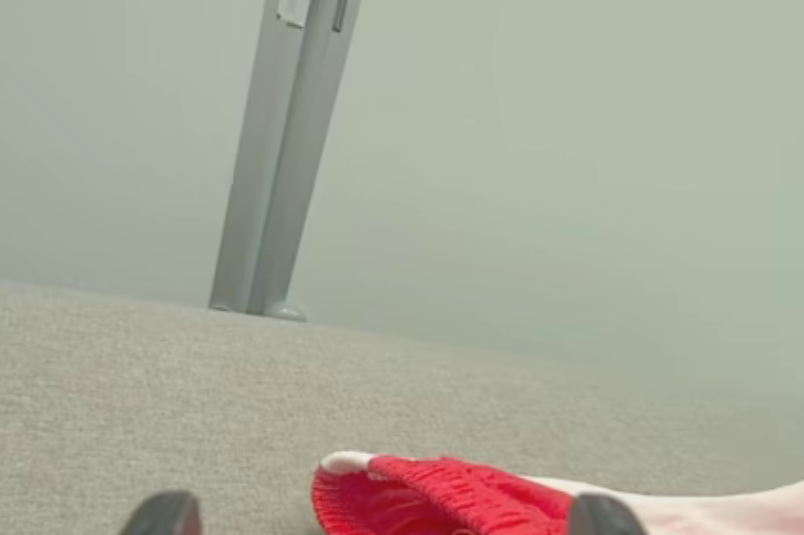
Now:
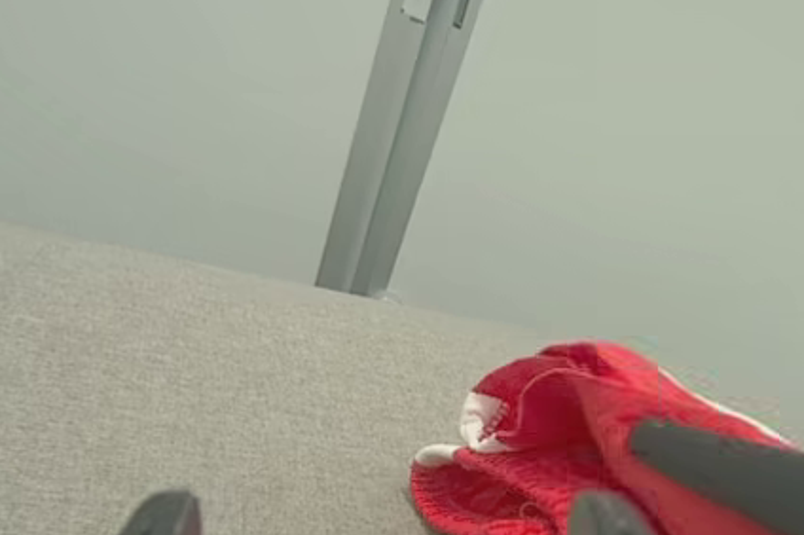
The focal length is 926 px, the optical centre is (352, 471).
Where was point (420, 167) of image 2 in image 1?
[309, 176]
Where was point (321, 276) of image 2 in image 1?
[214, 292]
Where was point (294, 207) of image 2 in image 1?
[183, 223]
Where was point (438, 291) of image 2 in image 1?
[338, 300]
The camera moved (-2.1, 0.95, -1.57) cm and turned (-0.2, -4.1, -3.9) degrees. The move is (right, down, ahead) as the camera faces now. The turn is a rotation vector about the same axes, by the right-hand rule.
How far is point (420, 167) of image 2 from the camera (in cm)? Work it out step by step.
In image 1: (309, 176)
Lens distortion: small
Without the rotation = (309, 176) rotated by (0.2, 4.1, 3.9) degrees = (396, 172)
Parallax in x = 396 − 420 = -24 px
Pixels from centre = 396 − 352 = 44 px
Depth = (focal length × move right − pixels from centre × move ahead) ÷ parallax = (926 × (-2.1) − 44 × (-1.57)) ÷ (-24) = (-1944.6 − (-69.08)) ÷ (-24) = -1875.52 ÷ (-24) = 78.1 cm
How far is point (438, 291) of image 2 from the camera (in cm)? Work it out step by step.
In image 1: (338, 300)
Lens distortion: small
Without the rotation = (338, 300) rotated by (0.2, 4.1, 3.9) degrees = (416, 298)
Parallax in x = 416 − 438 = -22 px
Pixels from centre = 416 − 352 = 64 px
Depth = (focal length × move right − pixels from centre × move ahead) ÷ parallax = (926 × (-2.1) − 64 × (-1.57)) ÷ (-22) = (-1944.6 − (-100.48)) ÷ (-22) = -1844.12 ÷ (-22) = 83.8 cm
